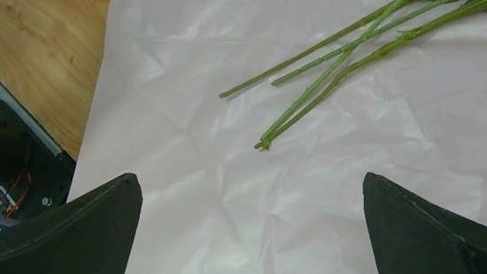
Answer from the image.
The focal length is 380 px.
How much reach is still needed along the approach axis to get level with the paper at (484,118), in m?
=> I'd say 0.115 m.
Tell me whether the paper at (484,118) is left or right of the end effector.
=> It's right for the paper at (484,118).
